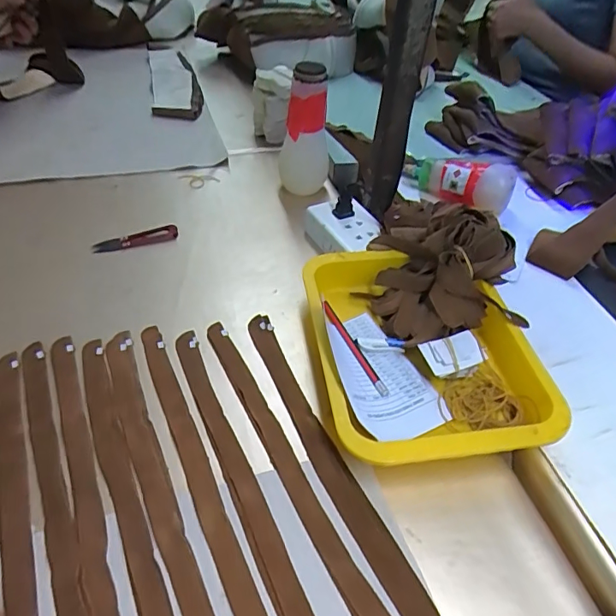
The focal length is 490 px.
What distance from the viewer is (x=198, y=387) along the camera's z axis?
1.497 feet

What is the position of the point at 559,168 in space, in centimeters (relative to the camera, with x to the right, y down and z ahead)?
(36.0, -20.0, 69.9)

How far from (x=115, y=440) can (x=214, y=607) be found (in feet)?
0.506

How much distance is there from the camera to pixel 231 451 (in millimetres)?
407

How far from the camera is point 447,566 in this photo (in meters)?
0.357

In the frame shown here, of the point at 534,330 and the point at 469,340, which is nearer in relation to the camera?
the point at 469,340

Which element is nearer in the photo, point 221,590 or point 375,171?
point 221,590

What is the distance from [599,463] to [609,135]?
462mm

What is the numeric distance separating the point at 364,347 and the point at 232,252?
0.720 feet

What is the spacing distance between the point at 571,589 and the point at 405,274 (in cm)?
30.0

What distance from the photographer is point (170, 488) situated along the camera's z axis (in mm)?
379

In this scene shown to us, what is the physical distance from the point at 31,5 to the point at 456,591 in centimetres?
99.1

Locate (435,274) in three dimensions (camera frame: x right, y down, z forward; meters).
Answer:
(0.129, -0.034, 0.494)

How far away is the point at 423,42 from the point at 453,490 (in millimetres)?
435

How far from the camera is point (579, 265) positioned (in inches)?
22.97

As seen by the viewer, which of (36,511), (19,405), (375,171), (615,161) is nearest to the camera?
(36,511)

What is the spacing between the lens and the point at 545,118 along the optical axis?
2.375 ft

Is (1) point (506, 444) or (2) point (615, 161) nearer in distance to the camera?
(1) point (506, 444)

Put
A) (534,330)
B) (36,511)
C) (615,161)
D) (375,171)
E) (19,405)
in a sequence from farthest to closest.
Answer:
(615,161), (375,171), (534,330), (19,405), (36,511)

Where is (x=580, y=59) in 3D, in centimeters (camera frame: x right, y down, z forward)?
(55.5, -50.6, 99.4)

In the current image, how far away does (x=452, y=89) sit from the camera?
2.699ft

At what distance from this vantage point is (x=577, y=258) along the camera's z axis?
583mm

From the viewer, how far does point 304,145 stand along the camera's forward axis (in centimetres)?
66.0
